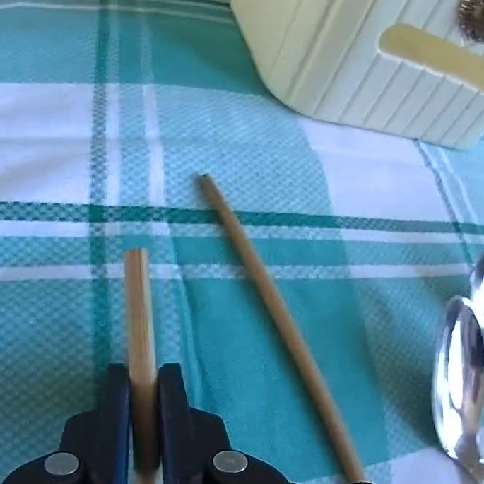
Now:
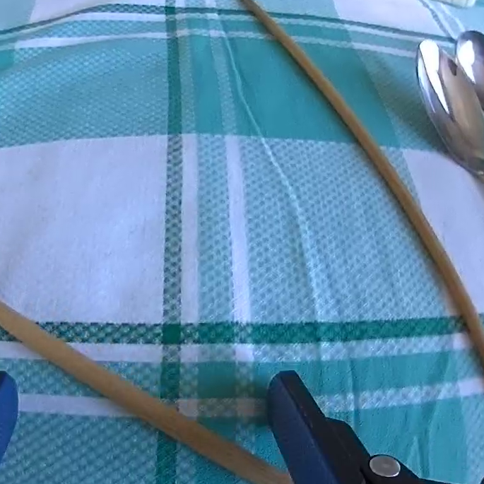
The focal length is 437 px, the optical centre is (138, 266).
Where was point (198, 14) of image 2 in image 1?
[138, 224]
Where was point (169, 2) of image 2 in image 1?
[95, 196]
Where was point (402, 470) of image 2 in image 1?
on the gripper
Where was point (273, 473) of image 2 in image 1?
out of view
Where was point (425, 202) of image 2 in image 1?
out of view
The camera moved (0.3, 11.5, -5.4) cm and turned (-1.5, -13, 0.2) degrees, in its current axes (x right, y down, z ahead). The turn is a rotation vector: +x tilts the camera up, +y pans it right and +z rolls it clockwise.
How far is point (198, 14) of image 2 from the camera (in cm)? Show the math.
In image 1: (138, 224)
Lens distortion: too large to triangulate
Estimated depth ≈ 20.4 cm
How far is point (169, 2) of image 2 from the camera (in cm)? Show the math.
In image 1: (95, 196)
Lens distortion: too large to triangulate
Estimated depth ≈ 21.1 cm
